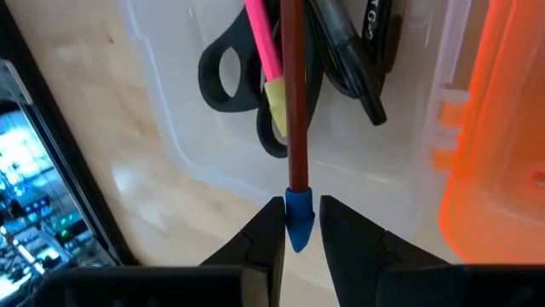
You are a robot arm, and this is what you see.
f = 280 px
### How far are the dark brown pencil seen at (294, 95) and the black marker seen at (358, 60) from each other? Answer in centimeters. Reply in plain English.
From the dark brown pencil seen at (294, 95) to the black marker seen at (358, 60) it is 2.4 cm.

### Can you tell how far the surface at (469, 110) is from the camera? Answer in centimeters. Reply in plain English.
The range from the camera to the surface at (469, 110) is 9.7 cm.

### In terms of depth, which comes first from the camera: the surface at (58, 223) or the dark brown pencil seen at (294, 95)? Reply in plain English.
Between the dark brown pencil seen at (294, 95) and the surface at (58, 223), the nearer to the camera turns out to be the dark brown pencil seen at (294, 95).

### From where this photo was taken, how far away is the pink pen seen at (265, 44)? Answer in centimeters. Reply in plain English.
In camera coordinates, the pink pen seen at (265, 44) has a depth of 10.0 cm.

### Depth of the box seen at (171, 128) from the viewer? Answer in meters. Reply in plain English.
From the lens, the box seen at (171, 128) is about 0.211 m away.

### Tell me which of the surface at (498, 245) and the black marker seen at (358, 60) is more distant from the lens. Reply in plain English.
Comparing the surface at (498, 245) with the black marker seen at (358, 60), the object at greater depth is the surface at (498, 245).

